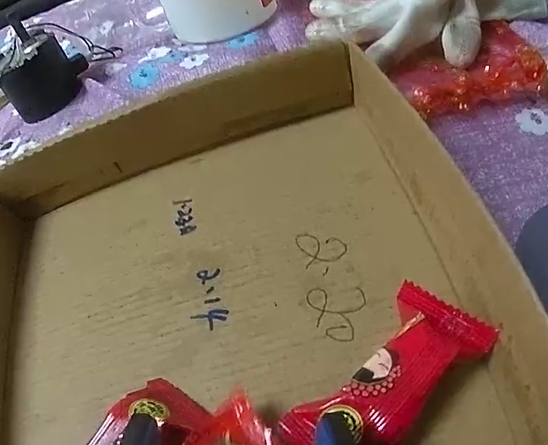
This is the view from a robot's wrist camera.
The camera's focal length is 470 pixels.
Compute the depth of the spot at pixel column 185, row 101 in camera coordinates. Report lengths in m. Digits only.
0.222
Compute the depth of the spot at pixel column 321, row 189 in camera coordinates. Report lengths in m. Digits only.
0.207
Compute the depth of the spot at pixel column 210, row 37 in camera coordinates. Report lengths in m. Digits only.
0.336
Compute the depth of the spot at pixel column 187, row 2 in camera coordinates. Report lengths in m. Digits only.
0.316
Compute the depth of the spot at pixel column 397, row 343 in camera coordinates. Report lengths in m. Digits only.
0.135
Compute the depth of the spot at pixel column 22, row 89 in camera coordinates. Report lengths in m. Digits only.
0.319
